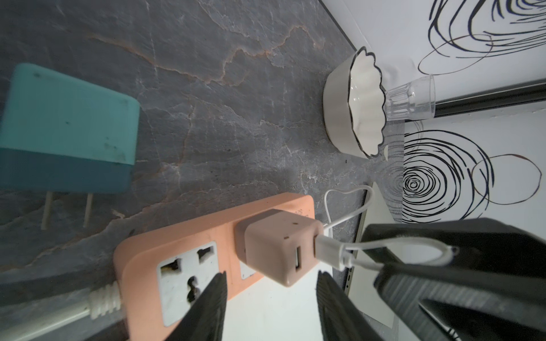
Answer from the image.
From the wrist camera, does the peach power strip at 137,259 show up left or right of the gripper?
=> left
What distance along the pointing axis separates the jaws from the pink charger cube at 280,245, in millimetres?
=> 9
